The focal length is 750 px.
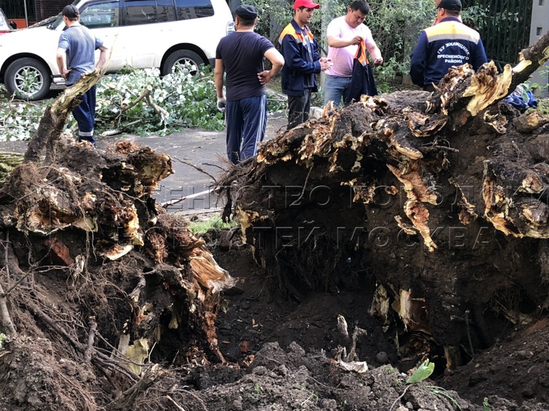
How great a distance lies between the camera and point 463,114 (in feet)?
14.4

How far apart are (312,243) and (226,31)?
10.4 metres

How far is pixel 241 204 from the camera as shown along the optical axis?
209 inches

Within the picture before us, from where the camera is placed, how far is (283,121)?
38.2 ft

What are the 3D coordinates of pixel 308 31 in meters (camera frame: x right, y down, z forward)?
(0.36, -1.84, 7.96)

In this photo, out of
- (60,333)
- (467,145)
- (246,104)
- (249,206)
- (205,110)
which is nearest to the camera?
(60,333)

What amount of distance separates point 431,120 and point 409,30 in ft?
34.8

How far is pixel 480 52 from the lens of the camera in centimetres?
670

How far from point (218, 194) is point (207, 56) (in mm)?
10061

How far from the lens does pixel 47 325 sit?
3.66m

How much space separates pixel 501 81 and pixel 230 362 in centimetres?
233

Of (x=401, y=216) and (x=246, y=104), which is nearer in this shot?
(x=401, y=216)

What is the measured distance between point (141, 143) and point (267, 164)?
5.93m

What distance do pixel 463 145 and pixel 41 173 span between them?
2.41 metres

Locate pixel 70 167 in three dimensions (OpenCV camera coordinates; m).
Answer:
(-1.19, -0.22, 4.36)

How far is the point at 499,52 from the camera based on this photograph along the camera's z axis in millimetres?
13629

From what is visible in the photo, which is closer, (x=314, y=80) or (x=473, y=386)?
(x=473, y=386)

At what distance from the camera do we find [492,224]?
4.15m

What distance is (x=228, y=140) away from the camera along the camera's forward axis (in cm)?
784

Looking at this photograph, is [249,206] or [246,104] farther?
[246,104]

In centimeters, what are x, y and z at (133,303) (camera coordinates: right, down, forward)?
(-78, 54, 413)

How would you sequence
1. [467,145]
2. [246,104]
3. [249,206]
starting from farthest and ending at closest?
1. [246,104]
2. [249,206]
3. [467,145]

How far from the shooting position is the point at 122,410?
11.4ft
